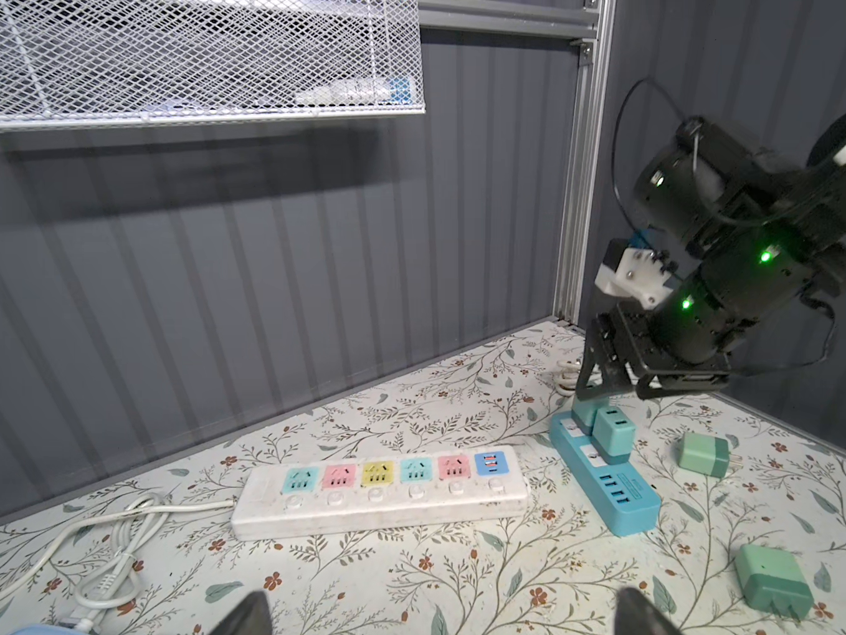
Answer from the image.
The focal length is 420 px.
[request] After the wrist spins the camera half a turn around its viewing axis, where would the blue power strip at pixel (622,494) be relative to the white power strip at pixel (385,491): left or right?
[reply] left
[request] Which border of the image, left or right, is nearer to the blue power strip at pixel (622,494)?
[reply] right
